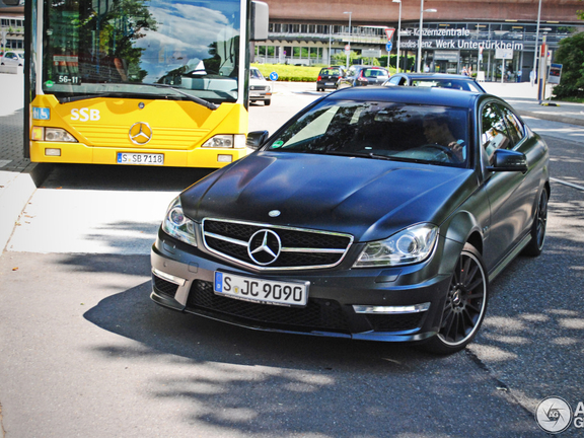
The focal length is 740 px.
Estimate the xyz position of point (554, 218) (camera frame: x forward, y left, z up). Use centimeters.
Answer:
(819, -292, 1)

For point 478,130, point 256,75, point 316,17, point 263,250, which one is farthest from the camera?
point 316,17

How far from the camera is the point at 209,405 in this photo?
3.43 meters

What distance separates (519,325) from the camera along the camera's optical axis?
4652mm

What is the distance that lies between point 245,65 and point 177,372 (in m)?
6.20

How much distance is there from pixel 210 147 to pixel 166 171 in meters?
2.30

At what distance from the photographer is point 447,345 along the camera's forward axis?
4074 millimetres

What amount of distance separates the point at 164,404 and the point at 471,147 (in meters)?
2.65

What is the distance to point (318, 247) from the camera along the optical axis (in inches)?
150

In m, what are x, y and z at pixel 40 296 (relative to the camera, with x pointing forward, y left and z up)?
(5.05, 1.71, -0.53)

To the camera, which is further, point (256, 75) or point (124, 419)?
point (256, 75)

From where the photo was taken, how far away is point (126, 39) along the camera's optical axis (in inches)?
362

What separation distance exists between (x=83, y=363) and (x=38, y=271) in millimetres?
1982

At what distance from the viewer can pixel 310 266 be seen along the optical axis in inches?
150

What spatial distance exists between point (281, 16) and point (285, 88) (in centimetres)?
2511

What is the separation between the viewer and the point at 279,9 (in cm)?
6990

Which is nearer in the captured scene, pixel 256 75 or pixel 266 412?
pixel 266 412

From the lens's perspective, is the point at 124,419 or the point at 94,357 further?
the point at 94,357

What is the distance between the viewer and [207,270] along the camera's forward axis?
3985mm

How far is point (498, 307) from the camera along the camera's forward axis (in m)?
5.02

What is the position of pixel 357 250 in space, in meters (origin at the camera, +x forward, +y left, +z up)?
(3.77, -0.33, -0.16)

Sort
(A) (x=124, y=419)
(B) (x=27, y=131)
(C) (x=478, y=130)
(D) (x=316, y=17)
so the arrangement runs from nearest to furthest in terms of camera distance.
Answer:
(A) (x=124, y=419)
(C) (x=478, y=130)
(B) (x=27, y=131)
(D) (x=316, y=17)

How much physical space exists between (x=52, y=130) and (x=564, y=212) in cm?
619
